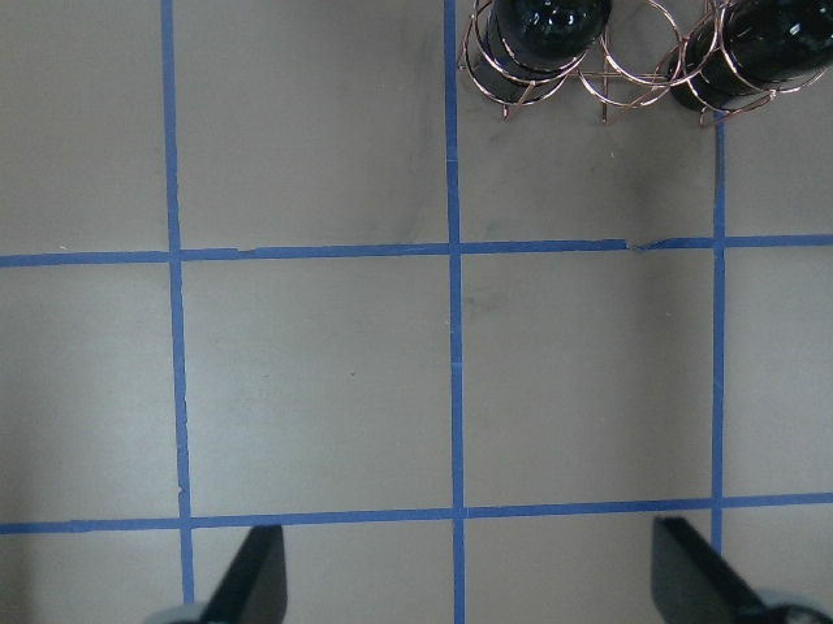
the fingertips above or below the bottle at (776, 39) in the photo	below
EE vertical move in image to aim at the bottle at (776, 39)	up
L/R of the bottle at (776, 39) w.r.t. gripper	right
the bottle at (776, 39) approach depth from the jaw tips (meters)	0.235
